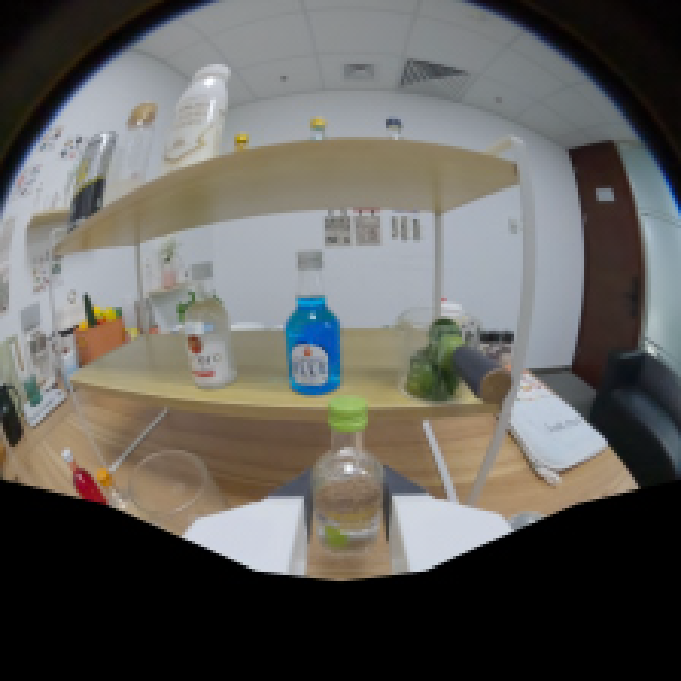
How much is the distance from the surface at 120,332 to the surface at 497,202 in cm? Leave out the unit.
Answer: 251.9
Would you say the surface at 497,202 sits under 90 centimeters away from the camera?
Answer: no
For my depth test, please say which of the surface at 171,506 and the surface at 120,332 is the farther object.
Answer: surface at 120,332
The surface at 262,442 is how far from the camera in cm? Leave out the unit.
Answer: 36.6
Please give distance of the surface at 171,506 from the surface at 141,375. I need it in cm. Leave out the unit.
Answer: 13.6
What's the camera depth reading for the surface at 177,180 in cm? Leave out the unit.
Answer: 12.6
